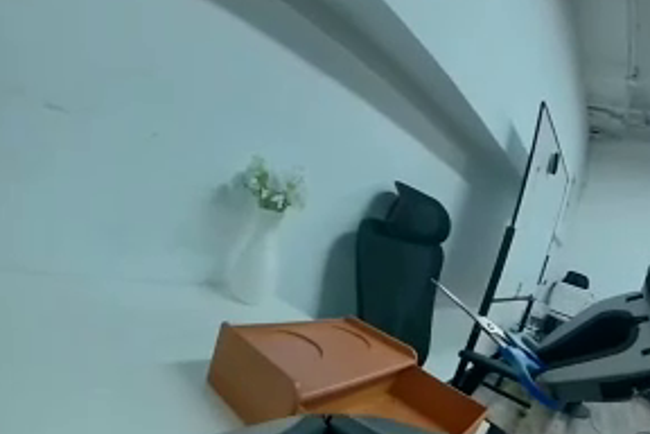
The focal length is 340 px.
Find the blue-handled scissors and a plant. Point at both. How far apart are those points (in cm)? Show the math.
Blue-handled scissors: pixel (511, 349), depth ≈ 25.5 cm
Plant: pixel (274, 193), depth ≈ 70.5 cm
Gap in the image plane ≈ 33.2 cm
Depth gap = 70.5 - 25.5 = 45.0 cm
Straight-line distance = √(gap in the image plane² + depth gap²) = √(33.2² + 45.0²) = 55.9 cm
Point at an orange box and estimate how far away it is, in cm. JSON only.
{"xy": [319, 365], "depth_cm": 38.3}
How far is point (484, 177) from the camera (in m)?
1.775
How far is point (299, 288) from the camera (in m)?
1.016
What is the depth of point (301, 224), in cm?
94.4
